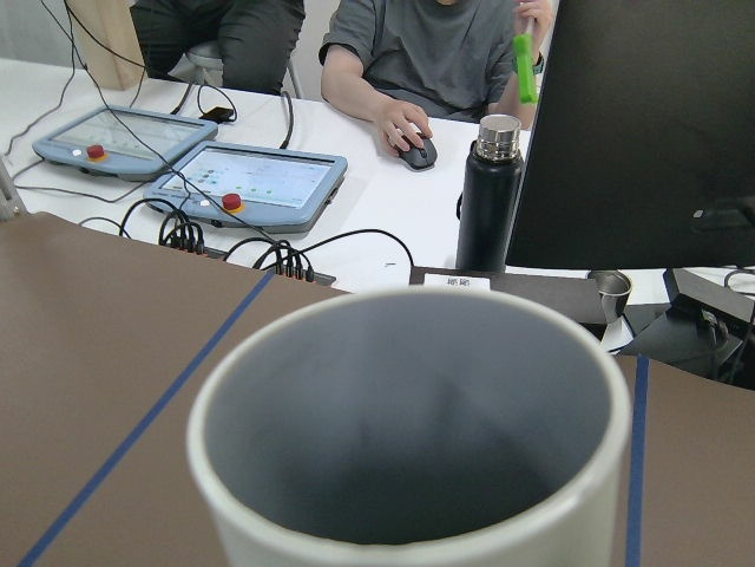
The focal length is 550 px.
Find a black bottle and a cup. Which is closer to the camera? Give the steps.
Black bottle: at (493, 162), depth ≈ 65.2 cm
Cup: at (413, 425), depth ≈ 15.2 cm
Depths: 15.2 < 65.2
Closer to the camera: cup
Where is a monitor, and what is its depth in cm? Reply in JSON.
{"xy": [638, 180], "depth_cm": 50.3}
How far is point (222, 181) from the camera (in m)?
0.94
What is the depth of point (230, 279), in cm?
62.1
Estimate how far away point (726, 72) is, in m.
0.43
